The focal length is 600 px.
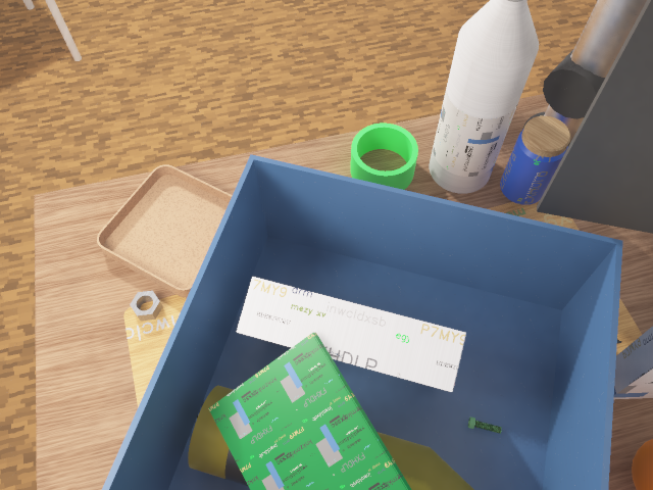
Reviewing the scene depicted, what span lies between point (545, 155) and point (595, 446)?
35.5cm

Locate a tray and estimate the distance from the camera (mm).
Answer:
(165,228), 818 mm

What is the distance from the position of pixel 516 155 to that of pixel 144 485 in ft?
1.884

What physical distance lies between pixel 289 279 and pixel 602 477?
16.52 inches

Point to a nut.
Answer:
[150,311]

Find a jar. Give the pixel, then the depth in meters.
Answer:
(535, 159), 0.747 meters

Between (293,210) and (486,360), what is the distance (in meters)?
0.293

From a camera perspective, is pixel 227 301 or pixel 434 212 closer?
pixel 434 212

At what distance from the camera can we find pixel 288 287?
589mm

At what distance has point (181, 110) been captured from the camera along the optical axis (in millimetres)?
2130

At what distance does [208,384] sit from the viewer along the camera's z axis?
0.707 m

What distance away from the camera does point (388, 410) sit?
27.34 inches

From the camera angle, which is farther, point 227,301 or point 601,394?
point 227,301

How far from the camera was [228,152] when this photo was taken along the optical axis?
2037 millimetres

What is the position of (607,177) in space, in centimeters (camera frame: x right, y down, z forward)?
(28.1, -6.8, 60.4)

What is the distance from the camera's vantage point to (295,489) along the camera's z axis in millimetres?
556

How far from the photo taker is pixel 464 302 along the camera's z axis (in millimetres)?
760

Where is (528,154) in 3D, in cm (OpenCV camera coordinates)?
(25.0, -11.2, 75.0)

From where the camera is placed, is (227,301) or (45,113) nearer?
(227,301)

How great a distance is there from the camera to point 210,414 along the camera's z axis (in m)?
0.607
